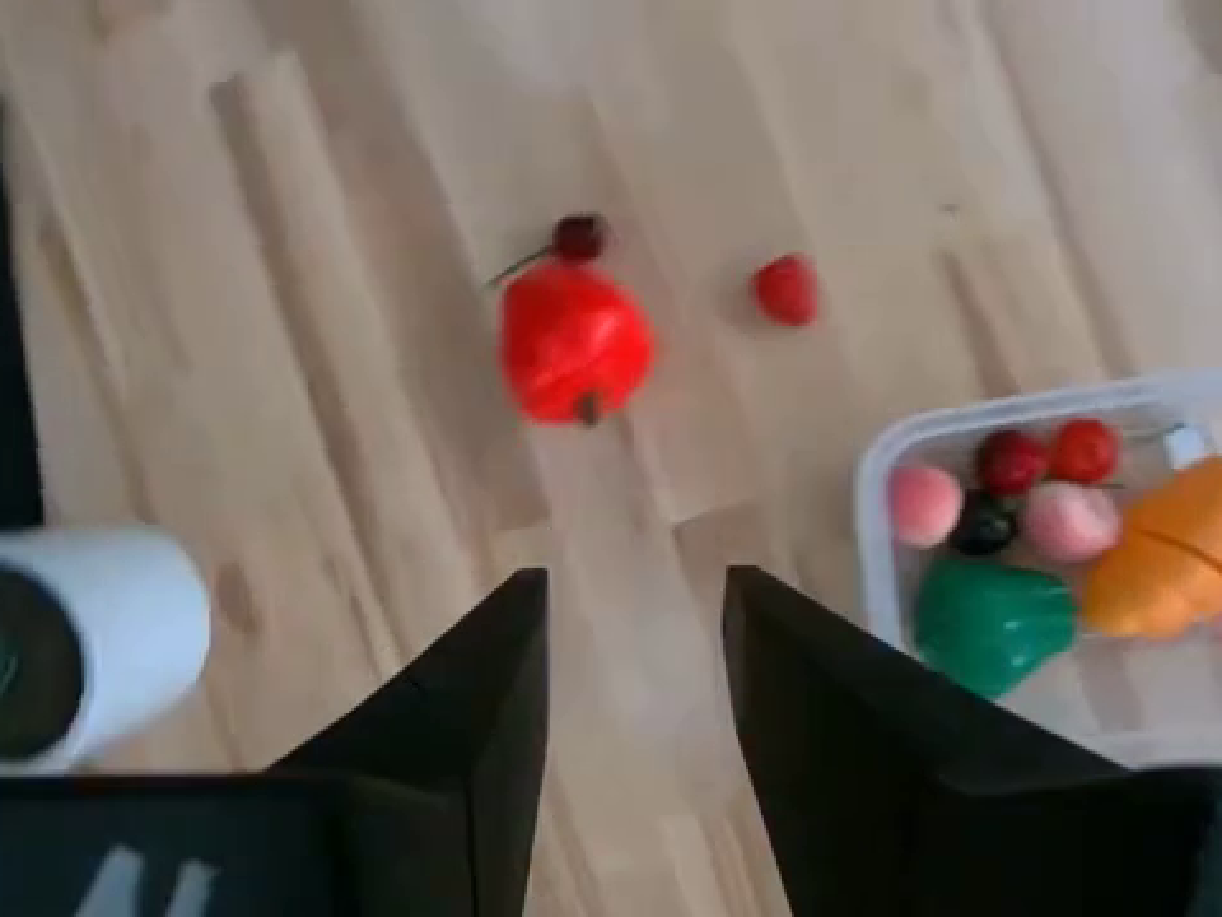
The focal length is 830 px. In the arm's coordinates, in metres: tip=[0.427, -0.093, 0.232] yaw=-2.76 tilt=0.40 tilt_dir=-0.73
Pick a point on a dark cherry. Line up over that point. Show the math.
Dark cherry: at (574, 240)
Going straight down, the gripper lands at: (699, 503)
Error right in the image: about -0.049 m
Error up in the image: about 0.106 m
Image right, in the arm's axes = (cos(yaw), sin(yaw)) = (cos(-2.76), sin(-2.76)) = (-0.928, -0.372)
Image up, in the arm's axes = (-sin(yaw), cos(yaw)) = (0.372, -0.928)
Move = error right * image right + error up * image up = -0.049 * (-0.928, -0.372) + 0.106 * (0.372, -0.928) = (0.085, -0.080) m
Target = tip + move = (0.427, -0.093) + (0.085, -0.080) = (0.512, -0.173) m
Distance to move = sqrt(0.085^2 + (-0.080)^2) = 0.117 m
Lined up before the move (within 0.02 m)? 0.117 >= 0.02, so no
